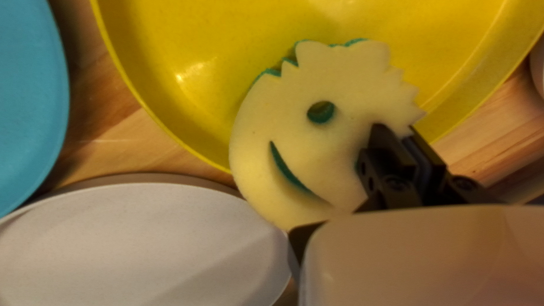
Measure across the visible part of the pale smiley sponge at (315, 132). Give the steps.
True size ≈ 10.3 cm
Edges: (260, 213), (378, 41)
Size in pixels = √((378 - 260)² + (213 - 41)²) = 209 px
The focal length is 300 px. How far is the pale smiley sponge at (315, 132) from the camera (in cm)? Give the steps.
Depth = focal length · true size / size in pixels = 300 · 10.3 / 209 = 14.8 cm
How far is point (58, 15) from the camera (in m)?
0.141
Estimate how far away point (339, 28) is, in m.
0.175
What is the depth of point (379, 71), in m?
0.138
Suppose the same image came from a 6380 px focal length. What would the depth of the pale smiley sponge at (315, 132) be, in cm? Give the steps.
Depth = focal length · true size / size in pixels = 6380 · 10.3 / 209 = 314.4 cm
